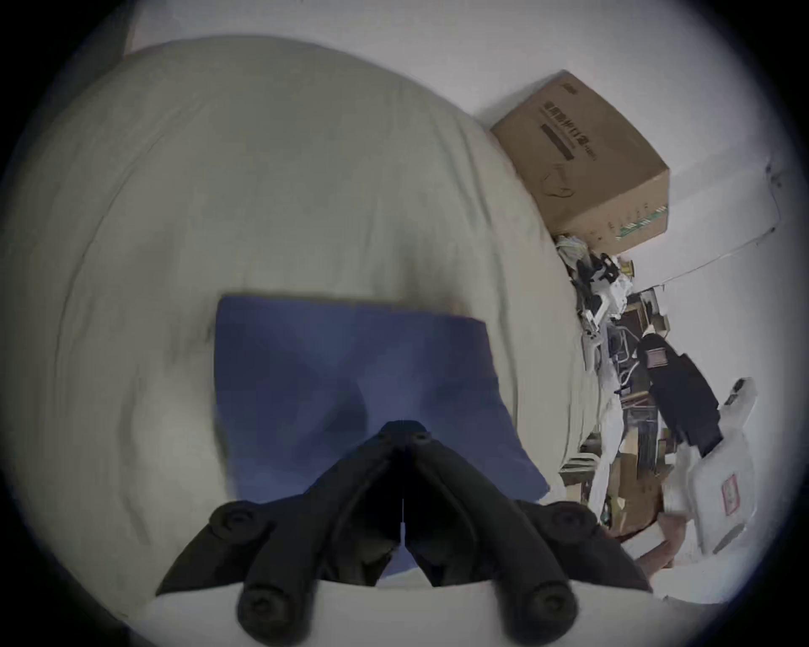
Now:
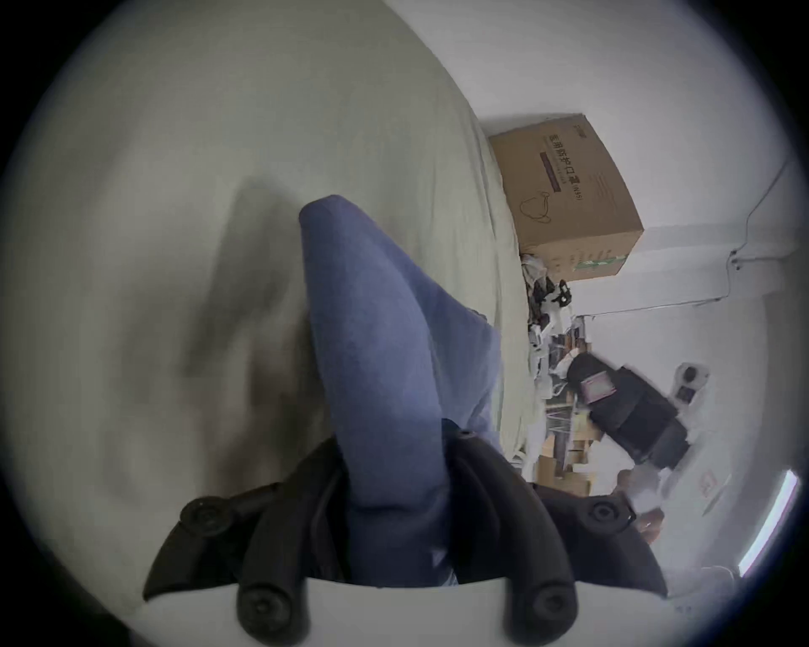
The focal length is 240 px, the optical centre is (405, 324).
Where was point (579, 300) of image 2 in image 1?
[644, 271]
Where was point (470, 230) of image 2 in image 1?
[440, 231]
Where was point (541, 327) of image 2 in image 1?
[593, 311]
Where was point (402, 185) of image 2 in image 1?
[323, 221]
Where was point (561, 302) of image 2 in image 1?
[610, 278]
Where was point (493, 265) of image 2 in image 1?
[491, 258]
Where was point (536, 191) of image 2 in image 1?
[550, 166]
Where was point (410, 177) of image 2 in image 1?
[335, 210]
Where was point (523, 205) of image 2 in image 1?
[542, 185]
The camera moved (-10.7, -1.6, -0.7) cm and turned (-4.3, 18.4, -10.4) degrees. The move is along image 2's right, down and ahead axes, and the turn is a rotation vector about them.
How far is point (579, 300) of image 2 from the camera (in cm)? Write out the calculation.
Match in image 1: (644, 271)
Lens distortion: too large to triangulate
Depth by eye ≈ 247.4 cm
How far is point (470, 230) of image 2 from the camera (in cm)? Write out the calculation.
Match in image 1: (440, 231)
Lens distortion: small
Without the rotation = (440, 231) rotated by (4.3, -18.4, 10.4) degrees = (381, 211)
Parallax in x = 381 − 470 = -89 px
Pixels from centre = 381 − 405 = -24 px
Depth = (focal length × move right − pixels from centre × move ahead) ÷ parallax = (240 × (-10.7) − (-24) × (-0.7)) ÷ (-89) = (-2568 − 16.8) ÷ (-89) = -2584.8 ÷ (-89) = 29.0 cm
